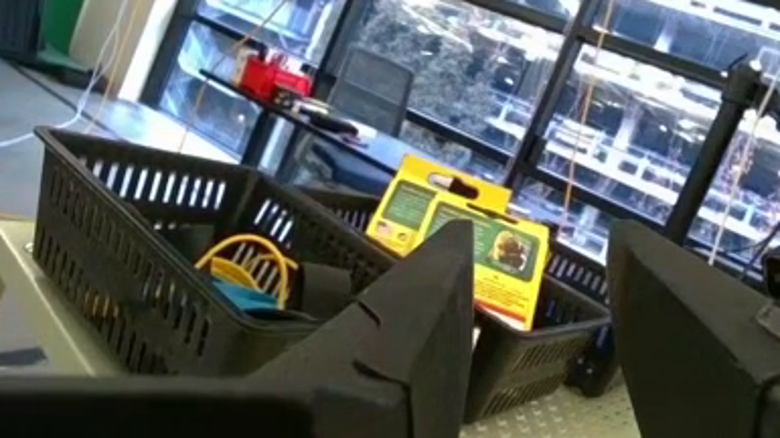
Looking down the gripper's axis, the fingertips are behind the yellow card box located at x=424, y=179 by 26.5cm.
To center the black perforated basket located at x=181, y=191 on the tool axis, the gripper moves 15.4cm left and 7.8cm down.
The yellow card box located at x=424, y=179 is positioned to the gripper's left.
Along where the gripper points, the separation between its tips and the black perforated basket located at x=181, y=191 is 19.1cm.
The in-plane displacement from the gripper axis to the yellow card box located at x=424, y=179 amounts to 4.3cm left and 10.3cm down.
